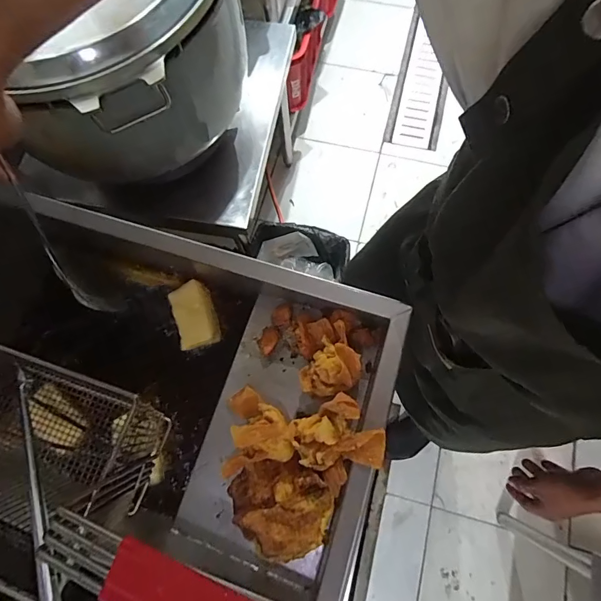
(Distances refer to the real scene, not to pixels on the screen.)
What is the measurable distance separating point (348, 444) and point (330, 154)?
143.5 centimetres

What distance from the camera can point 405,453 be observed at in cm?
136.6

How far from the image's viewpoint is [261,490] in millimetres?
547

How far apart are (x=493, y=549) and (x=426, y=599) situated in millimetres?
257

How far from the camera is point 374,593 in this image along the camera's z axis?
1.271 meters

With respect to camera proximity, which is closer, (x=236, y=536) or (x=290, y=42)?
(x=236, y=536)

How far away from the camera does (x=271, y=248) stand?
114.1cm

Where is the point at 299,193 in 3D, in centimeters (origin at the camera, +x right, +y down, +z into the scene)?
(-0.4, -44.4, 163.6)

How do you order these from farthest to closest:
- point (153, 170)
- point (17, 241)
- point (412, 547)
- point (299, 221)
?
point (299, 221) → point (412, 547) → point (153, 170) → point (17, 241)

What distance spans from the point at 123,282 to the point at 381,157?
1305mm

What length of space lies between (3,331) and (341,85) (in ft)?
5.537

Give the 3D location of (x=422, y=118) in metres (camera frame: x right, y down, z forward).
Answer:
(0.534, -0.799, 1.719)

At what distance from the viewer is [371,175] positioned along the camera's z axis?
166.1cm

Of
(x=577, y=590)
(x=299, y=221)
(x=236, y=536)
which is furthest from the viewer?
(x=299, y=221)

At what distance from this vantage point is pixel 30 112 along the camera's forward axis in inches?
21.58

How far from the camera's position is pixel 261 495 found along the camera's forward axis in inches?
21.40

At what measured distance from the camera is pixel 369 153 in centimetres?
169.4

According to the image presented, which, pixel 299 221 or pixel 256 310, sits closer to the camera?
pixel 256 310

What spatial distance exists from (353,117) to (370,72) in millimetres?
269

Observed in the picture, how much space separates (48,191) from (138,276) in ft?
1.315

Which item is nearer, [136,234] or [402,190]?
[136,234]

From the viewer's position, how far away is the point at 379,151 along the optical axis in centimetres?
169.1

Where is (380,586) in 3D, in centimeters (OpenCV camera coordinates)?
(24.3, 86.4, 127.6)
